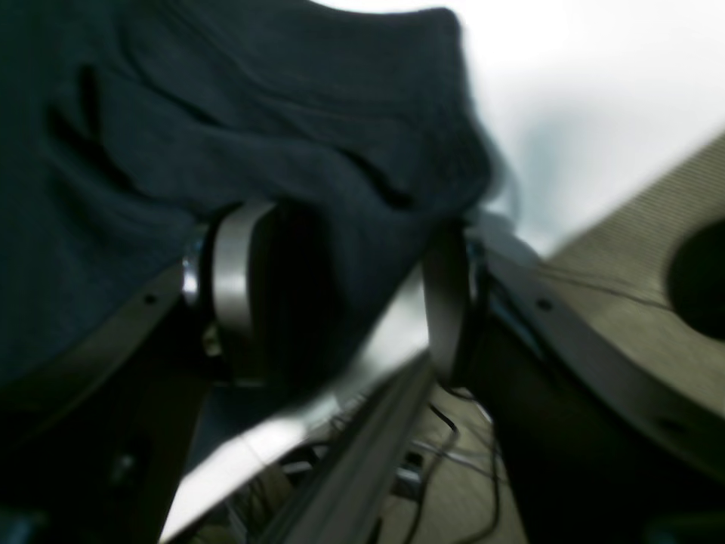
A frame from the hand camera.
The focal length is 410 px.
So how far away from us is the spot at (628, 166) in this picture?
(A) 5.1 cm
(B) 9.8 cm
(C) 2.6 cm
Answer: (B) 9.8 cm
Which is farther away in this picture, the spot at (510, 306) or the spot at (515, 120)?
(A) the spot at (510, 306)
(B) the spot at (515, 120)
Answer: (B) the spot at (515, 120)
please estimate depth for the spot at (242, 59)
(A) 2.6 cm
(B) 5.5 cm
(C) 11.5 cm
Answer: (C) 11.5 cm
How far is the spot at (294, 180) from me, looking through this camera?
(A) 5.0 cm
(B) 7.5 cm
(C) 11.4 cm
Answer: (C) 11.4 cm
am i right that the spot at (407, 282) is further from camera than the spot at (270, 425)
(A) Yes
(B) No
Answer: (B) No
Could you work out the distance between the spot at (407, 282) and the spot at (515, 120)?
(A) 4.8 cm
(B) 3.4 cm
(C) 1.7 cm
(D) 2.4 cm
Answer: (A) 4.8 cm
